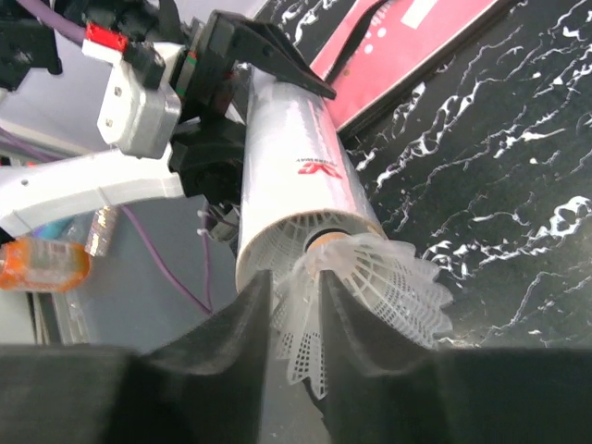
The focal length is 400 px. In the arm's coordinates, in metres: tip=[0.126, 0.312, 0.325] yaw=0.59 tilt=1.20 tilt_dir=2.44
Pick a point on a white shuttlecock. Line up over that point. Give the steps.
White shuttlecock: at (387, 277)
Spot straight below the gripper: (471, 310)
Gap right in the image ≈ 0.020 m (as if seen from straight overhead; perspective puts the point's pixel left of the landing spot)
Gap up in the image ≈ 0.003 m
Image right, in the arm's axes = (cos(yaw), sin(yaw)) = (cos(0.59), sin(0.59)) = (0.831, 0.556)
Image up, in the arm's axes = (-sin(yaw), cos(yaw)) = (-0.556, 0.831)
Move = gap right × image right + gap up × image up = 0.020 × (0.831, 0.556) + 0.003 × (-0.556, 0.831) = (0.015, 0.014) m
Goal = tip + move = (0.126, 0.312) + (0.015, 0.014) = (0.141, 0.326) m
Distance to move = √(0.015² + 0.014²) = 0.021 m
Lined up already (within 0.02 m)? 0.021 ≥ 0.02, so no
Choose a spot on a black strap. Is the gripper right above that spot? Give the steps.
Black strap: at (354, 41)
Spot straight below the gripper: (471, 310)
Gap right in the image ≈ -0.102 m
Gap up in the image ≈ 0.338 m
Image right, in the arm's axes = (cos(yaw), sin(yaw)) = (cos(0.59), sin(0.59)) = (0.831, 0.556)
Image up, in the arm's axes = (-sin(yaw), cos(yaw)) = (-0.556, 0.831)
Move = gap right × image right + gap up × image up = -0.102 × (0.831, 0.556) + 0.338 × (-0.556, 0.831) = (-0.273, 0.224) m
Goal = tip + move = (0.126, 0.312) + (-0.273, 0.224) = (-0.147, 0.536) m
Distance to move = √((-0.273)² + 0.224²) = 0.353 m
Lined up (within 0.02 m)? 0.353 ≥ 0.02, so no
